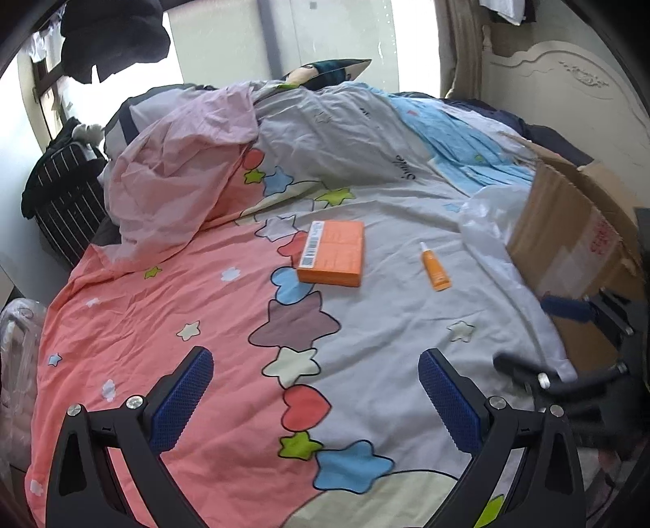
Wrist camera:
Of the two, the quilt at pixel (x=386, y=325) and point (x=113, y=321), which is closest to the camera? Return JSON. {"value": "quilt at pixel (x=386, y=325)"}
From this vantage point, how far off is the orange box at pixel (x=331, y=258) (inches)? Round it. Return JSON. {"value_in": 12}
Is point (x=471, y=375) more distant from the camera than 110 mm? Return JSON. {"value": true}
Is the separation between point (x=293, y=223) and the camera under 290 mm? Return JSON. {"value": false}
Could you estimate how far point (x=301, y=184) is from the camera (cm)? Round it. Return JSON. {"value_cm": 43}
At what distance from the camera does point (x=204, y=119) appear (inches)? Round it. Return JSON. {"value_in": 14}
